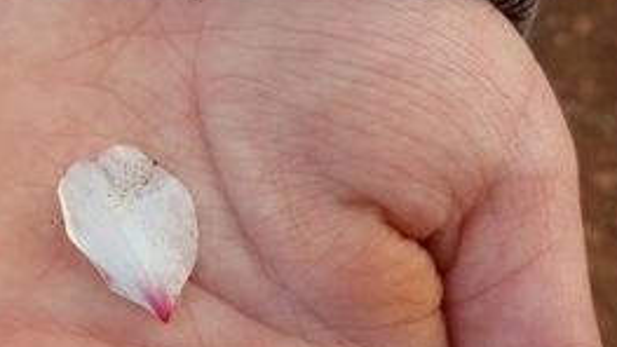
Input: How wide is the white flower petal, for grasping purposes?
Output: 1.8 centimetres
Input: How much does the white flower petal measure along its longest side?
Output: 2.5 centimetres
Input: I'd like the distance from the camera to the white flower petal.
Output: 29.0 centimetres
